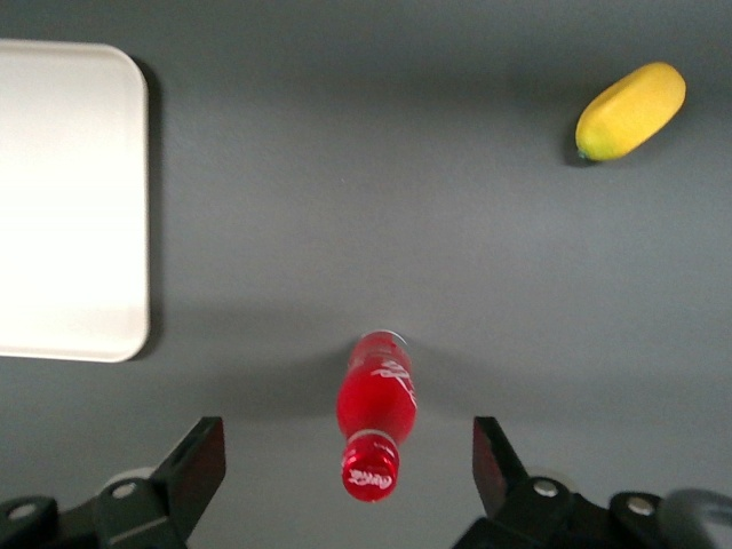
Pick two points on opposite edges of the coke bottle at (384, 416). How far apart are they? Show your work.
Actual size ≈ 4.6 cm
Edge pixels: (337, 416), (414, 416)
Size in pixels = 414 − 337 = 77 px
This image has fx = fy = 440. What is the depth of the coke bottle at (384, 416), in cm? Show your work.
Distance = focal length × actual size / size in pixels = 440 × 4.6 / 77 = 26.3 cm
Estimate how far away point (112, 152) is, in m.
0.375
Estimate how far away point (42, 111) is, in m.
0.373
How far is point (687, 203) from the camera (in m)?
0.370
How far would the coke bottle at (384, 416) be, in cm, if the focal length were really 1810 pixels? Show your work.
Distance = focal length × actual size / size in pixels = 1810 × 4.6 / 77 = 108.1 cm
